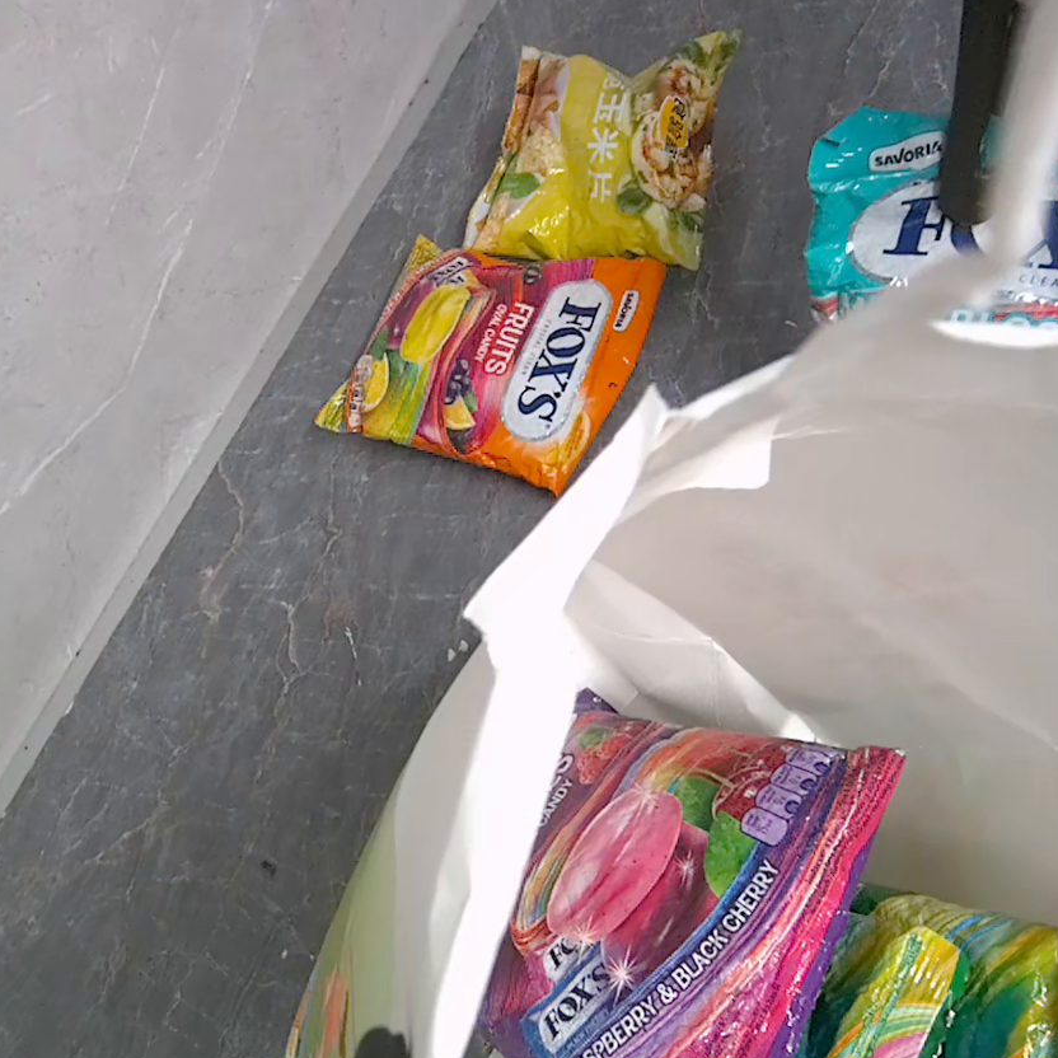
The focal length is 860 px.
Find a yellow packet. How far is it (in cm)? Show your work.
Location: (594, 187)
Opposite edges: (508, 123), (711, 161)
Size in pixels = sqrt((711 - 508)^2 + (161 - 123)^2) = 207 px
Actual size: about 11.6 cm
Depth = focal length * actual size / size in pixels = 860 * 11.6 / 207 = 48.2 cm
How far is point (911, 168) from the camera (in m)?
0.280
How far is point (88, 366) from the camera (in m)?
0.490
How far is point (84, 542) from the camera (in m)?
0.517
